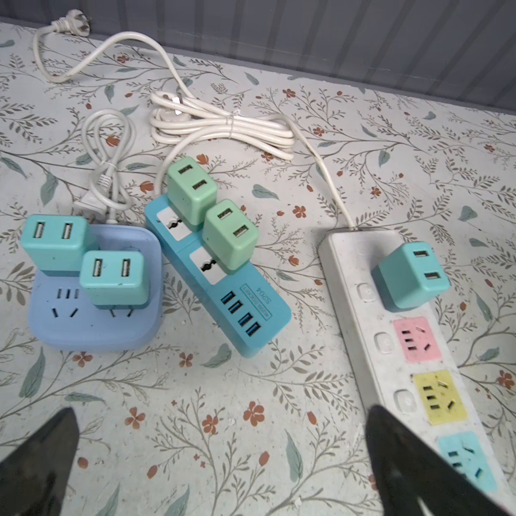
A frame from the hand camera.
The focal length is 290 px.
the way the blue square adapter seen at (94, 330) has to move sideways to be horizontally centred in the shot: right.
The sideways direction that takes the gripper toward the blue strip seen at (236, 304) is right.
